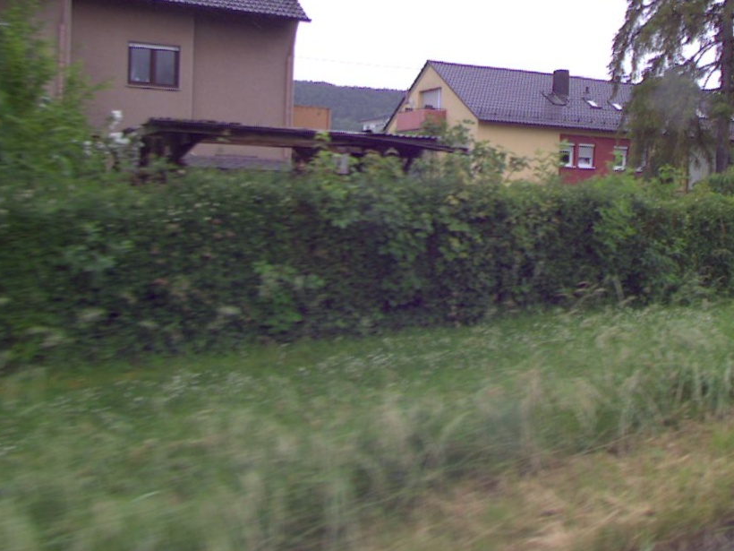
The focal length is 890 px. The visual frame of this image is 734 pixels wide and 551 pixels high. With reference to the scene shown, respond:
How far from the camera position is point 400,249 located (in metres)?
8.86

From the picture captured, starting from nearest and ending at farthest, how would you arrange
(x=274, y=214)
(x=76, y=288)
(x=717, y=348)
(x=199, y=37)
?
(x=717, y=348), (x=76, y=288), (x=274, y=214), (x=199, y=37)

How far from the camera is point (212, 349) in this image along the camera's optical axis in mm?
7875

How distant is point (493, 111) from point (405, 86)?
679 centimetres

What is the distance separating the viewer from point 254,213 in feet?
26.3

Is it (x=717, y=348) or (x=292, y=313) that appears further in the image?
(x=292, y=313)

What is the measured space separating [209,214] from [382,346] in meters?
2.06

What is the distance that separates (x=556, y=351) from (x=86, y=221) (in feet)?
14.8

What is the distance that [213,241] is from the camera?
25.6ft

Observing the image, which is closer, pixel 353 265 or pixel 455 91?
pixel 353 265

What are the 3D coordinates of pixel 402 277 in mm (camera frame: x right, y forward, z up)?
(369, 9081, -13)

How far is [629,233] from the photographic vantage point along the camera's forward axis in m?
11.2

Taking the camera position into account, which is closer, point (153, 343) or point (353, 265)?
point (153, 343)

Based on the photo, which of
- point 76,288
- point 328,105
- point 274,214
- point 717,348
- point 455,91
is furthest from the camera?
point 455,91

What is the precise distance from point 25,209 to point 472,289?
470cm

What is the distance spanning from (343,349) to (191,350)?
4.71 ft

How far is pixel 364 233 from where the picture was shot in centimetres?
885

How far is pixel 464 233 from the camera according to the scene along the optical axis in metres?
9.47

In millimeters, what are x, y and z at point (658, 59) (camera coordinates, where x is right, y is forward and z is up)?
(6961, 20532, 4949)

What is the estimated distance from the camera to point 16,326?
6962mm

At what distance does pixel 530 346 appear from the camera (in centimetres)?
887

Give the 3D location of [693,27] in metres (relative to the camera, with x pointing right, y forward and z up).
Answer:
(7.47, 19.57, 5.45)

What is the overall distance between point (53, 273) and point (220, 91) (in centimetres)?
1781
